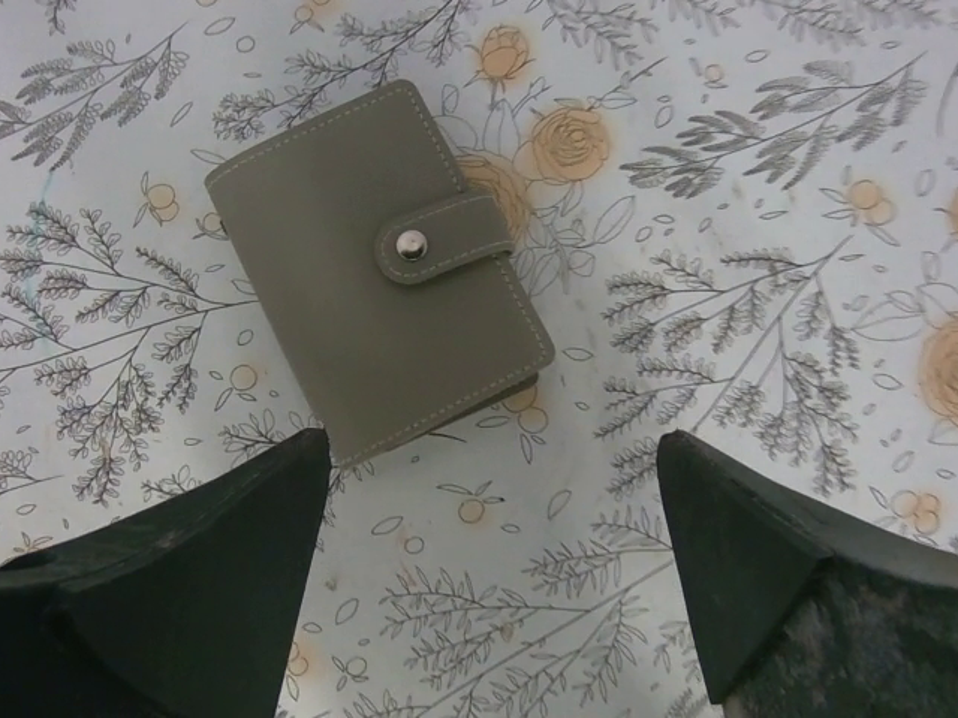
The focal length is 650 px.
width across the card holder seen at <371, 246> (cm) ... 8.1
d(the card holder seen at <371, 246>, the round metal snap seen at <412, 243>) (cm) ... 1.4
